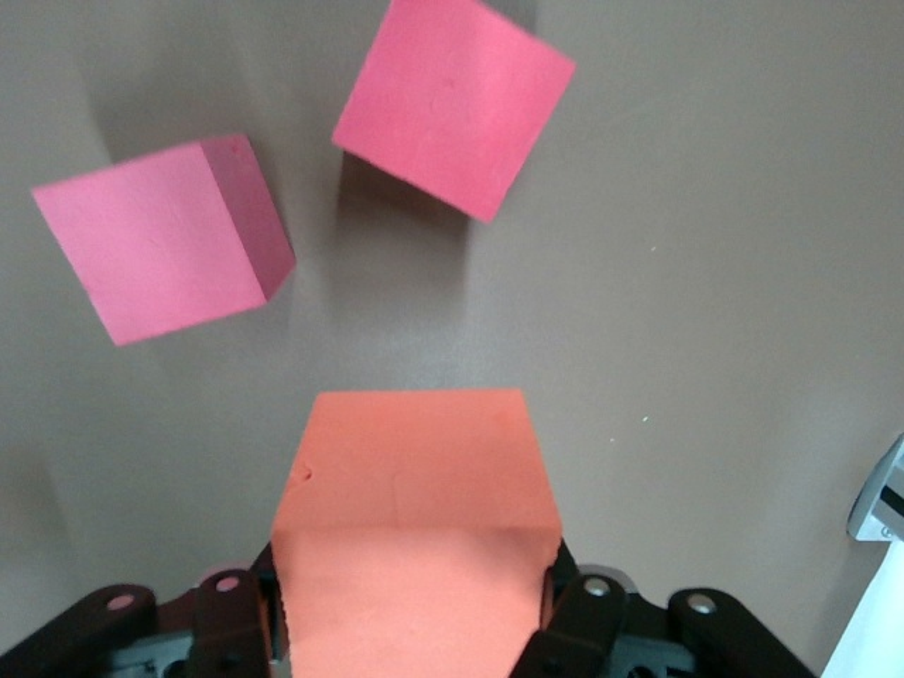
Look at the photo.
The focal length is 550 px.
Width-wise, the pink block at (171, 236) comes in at 3 in.
